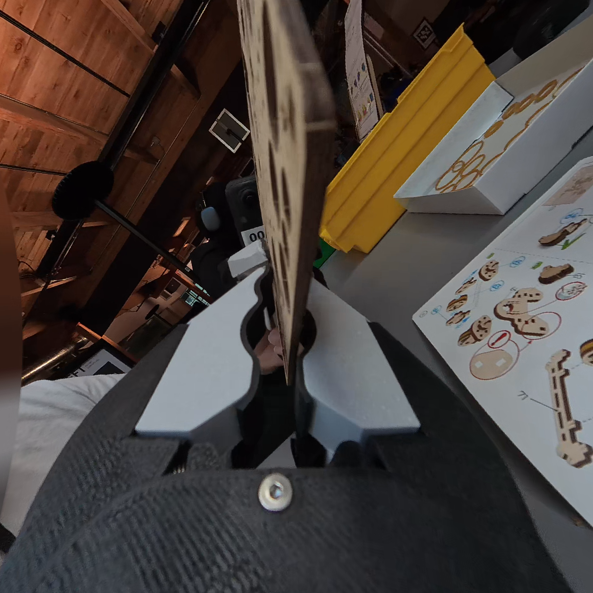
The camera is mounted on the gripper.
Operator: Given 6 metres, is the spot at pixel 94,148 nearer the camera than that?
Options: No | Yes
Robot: Yes
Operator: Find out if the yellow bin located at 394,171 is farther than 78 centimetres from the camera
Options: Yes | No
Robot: No
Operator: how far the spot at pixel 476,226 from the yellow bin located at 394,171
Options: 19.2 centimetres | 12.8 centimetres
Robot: 19.2 centimetres
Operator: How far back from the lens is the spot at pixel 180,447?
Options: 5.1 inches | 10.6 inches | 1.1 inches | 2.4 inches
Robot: 2.4 inches
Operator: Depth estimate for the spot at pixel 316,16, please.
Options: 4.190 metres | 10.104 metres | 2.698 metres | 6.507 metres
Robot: 4.190 metres
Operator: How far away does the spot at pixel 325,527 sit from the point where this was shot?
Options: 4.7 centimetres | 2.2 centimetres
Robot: 4.7 centimetres
